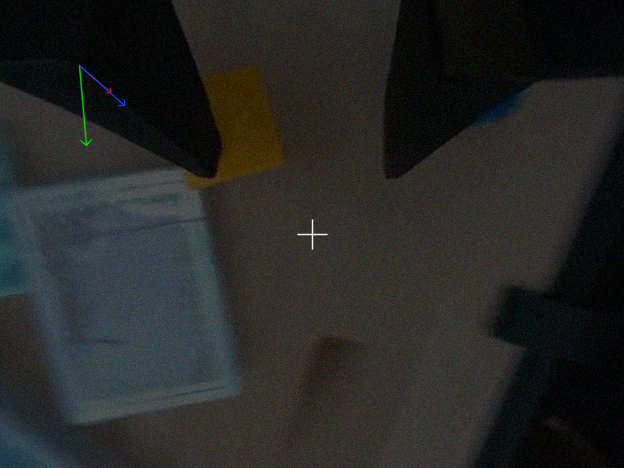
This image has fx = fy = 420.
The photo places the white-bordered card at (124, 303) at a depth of 13.1 cm.
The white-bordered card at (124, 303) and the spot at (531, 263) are 13.2 cm apart.
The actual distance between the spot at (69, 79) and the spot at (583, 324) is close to 16.1 cm.
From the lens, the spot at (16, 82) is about 6.4 cm away.
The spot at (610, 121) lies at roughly 13.3 cm from the camera.
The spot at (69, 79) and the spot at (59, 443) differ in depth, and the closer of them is the spot at (69, 79).
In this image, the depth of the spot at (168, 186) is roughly 13.3 cm.
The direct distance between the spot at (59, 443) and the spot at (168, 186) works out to 9.0 cm.
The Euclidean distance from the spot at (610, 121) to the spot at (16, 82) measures 15.9 cm.
